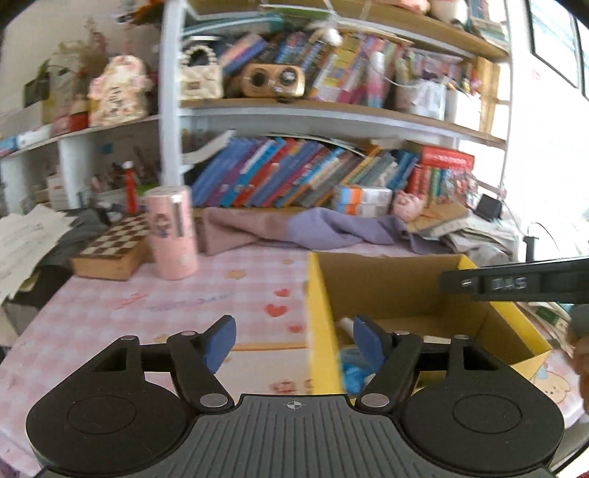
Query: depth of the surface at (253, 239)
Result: 61 centimeters
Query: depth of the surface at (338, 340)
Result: 37 centimeters
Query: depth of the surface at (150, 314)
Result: 39 centimeters
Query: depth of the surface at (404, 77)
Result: 55 centimeters
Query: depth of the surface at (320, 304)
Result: 27 centimeters
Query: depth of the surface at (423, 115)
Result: 56 centimeters
